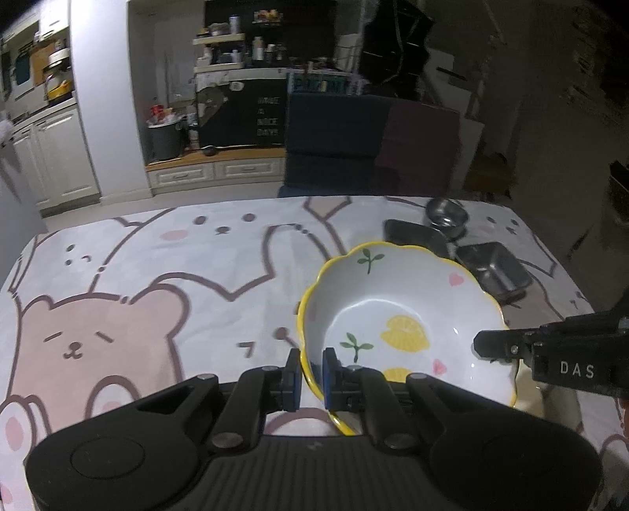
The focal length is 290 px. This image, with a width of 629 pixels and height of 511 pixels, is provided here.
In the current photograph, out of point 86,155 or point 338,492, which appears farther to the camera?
point 86,155

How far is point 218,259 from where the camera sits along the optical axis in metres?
0.433

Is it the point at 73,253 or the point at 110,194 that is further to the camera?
the point at 110,194

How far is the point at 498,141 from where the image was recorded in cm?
242.3

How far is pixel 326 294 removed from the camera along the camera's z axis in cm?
18.9

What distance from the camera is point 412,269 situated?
210 mm

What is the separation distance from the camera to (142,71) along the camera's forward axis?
1364 millimetres

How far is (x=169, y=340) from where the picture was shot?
0.331 meters

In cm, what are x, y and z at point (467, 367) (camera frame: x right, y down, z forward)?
(11.2, 5.8, 18.8)

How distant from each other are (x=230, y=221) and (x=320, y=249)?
0.173 metres

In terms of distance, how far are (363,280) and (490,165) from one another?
3.120m

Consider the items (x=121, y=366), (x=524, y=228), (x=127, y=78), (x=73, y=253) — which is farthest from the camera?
(x=127, y=78)

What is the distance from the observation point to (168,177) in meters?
1.863

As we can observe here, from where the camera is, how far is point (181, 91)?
1.753m

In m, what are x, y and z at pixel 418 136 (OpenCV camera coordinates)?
(0.727, -1.045, 1.756)

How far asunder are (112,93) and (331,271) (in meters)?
2.110

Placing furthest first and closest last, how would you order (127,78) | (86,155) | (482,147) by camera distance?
(482,147)
(86,155)
(127,78)

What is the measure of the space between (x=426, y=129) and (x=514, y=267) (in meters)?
1.732

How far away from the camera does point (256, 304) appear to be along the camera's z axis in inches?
14.99

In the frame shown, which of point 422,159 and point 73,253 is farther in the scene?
point 422,159

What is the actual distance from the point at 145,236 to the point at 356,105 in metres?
0.904

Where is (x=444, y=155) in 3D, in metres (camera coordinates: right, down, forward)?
(1.009, -1.016, 1.945)

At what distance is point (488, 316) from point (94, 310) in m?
0.478
